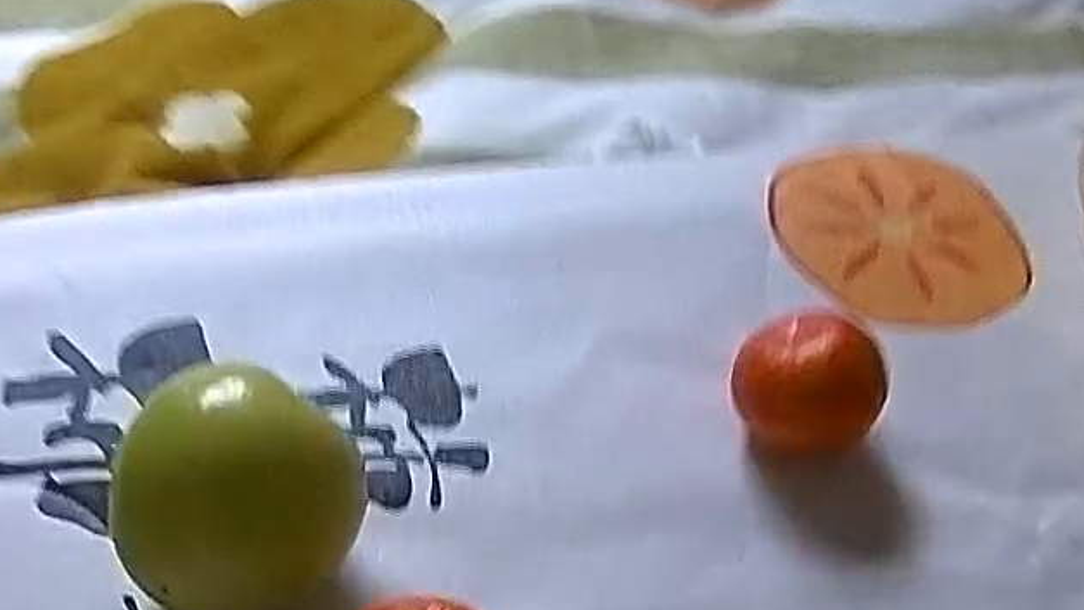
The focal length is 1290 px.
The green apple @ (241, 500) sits 10 in from the camera.
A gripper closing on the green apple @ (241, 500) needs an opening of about 2 in.
